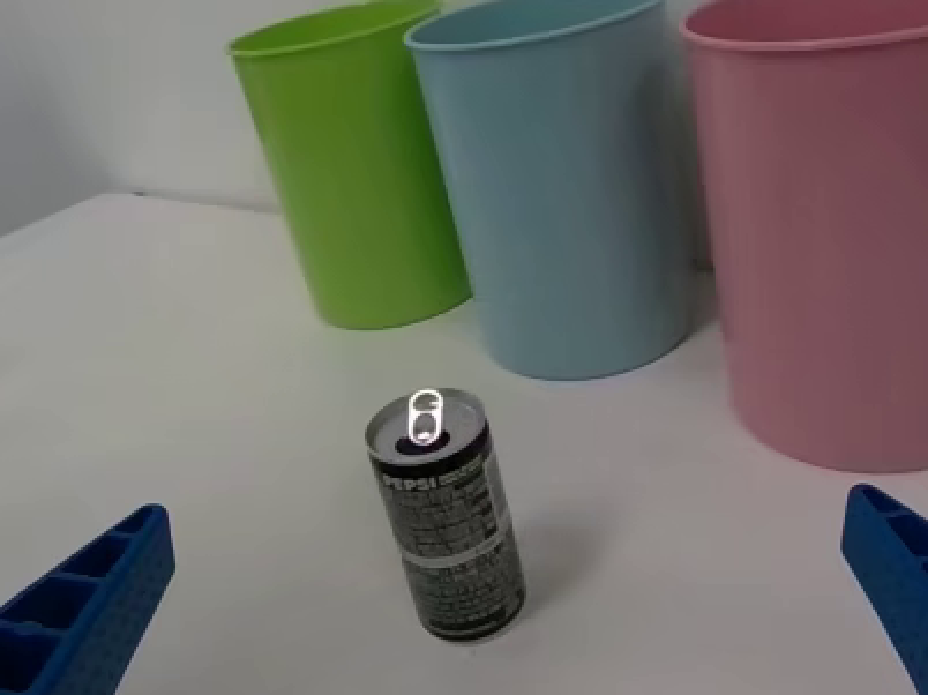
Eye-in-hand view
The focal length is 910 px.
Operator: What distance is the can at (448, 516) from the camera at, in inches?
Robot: I'd estimate 14.7 in.
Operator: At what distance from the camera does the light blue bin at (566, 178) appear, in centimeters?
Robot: Close to 52.6 cm.
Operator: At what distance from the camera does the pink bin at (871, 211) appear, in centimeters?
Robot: Somewhere near 39.6 cm.
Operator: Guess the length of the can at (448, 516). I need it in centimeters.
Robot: Maybe 11.4 cm.
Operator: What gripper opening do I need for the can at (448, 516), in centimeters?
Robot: My estimate is 5.0 cm.
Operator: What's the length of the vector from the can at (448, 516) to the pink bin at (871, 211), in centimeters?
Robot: Straight line: 22.4 cm.
